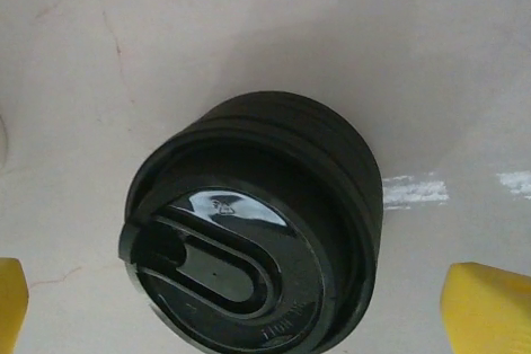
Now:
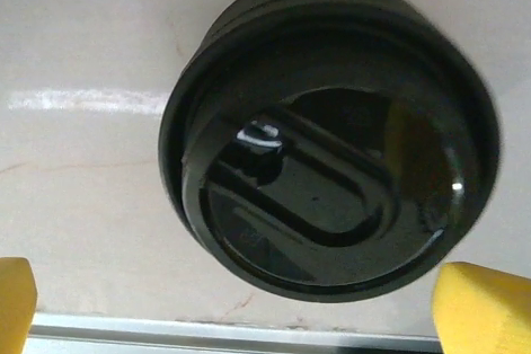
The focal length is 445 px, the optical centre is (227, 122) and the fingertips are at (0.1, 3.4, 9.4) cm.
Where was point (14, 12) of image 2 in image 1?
[58, 159]
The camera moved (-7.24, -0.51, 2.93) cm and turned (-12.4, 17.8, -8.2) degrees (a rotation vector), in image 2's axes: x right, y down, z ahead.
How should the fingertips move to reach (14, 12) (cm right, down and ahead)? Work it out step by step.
Same point in image 1: (58, 159)
Lens distortion: small
Corrected for the turn = (58, 159) rotated by (12.4, -17.8, 8.2) degrees = (-129, 18)
Shift in x = -129 − 14 = -143 px
Pixels from centre = -129 − 227 = -356 px
Depth = (focal length × move right − pixels from centre × move ahead) / shift = (445 × (-7.24) − (-356) × 2.93) / (-143) = (-3221.8 − (-1043.08)) / (-143) = -2178.72 / (-143) = 15.2 cm
Right of the camera = (x − centre x) × depth / focal length = (14 − 227) × 15.2 / 445 = -7.3 cm
Down from the camera = (y − centre y) × depth / focal length = (12 − 122) × 15.2 / 445 = -3.8 cm
From the fingertips = (right, down, depth) − fingertips = (-7.3, -3.8, 15.2) − (0.1, 3.4, 9.4) = (-7.4, -7.2, 5.8) cm
If I closed now, would that point be between the fingertips? no
